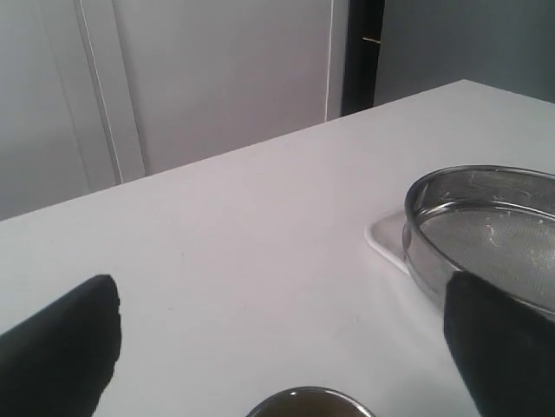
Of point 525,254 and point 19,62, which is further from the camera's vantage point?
point 19,62

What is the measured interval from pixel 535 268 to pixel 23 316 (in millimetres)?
416

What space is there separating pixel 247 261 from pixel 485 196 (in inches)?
9.66

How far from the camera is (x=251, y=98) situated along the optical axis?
1.094 meters

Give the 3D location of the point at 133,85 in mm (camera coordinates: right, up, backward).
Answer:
(-299, 218, -905)

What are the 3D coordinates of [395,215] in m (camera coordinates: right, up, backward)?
(0.121, -0.026, -0.433)

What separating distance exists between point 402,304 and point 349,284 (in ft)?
0.149

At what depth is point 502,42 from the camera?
88.5 cm

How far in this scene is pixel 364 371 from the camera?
0.290m

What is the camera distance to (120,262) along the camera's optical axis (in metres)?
0.391

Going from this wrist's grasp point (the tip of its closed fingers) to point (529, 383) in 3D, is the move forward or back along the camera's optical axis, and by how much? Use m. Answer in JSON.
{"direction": "back", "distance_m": 0.036}

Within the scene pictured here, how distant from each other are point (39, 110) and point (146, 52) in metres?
0.237

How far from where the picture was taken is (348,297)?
0.348 meters

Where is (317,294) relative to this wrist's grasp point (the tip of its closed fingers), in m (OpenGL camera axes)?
(0.033, -0.055, -0.231)

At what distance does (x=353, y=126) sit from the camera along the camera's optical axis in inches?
25.33

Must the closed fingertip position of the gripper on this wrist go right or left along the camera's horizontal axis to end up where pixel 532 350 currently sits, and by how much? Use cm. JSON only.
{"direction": "right", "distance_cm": 4.7}

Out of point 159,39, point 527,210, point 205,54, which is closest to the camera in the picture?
point 527,210

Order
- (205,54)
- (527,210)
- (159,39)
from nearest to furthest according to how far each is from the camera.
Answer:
(527,210) → (159,39) → (205,54)

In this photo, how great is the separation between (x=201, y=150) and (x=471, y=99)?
626mm

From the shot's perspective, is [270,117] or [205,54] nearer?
[205,54]

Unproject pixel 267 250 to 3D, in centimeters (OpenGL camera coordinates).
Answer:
(-0.8, -5.8, -40.1)

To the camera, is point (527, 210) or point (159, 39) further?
point (159, 39)

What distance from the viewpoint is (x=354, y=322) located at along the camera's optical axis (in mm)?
326

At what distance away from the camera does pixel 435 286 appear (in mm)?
311

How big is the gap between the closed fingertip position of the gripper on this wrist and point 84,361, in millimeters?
51

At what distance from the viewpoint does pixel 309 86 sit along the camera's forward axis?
118.6 cm

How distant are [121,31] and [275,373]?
76.4 cm
